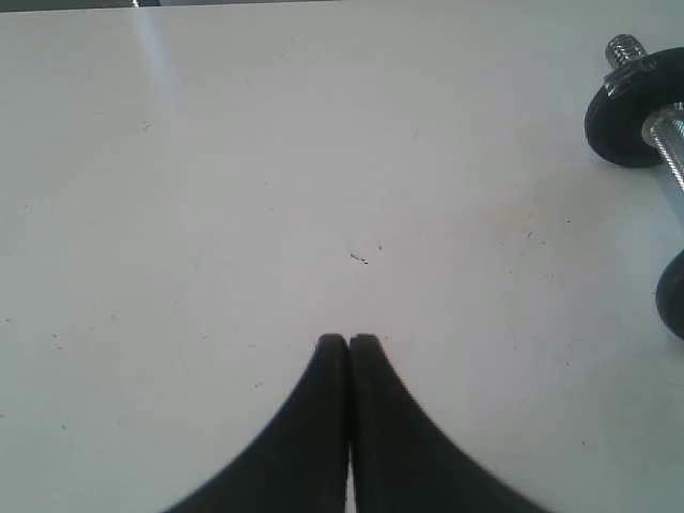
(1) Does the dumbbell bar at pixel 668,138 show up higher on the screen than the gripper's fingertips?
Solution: Yes.
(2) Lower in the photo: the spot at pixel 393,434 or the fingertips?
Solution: The spot at pixel 393,434.
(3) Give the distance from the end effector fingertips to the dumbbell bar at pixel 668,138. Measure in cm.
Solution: Approximately 29.9 cm.
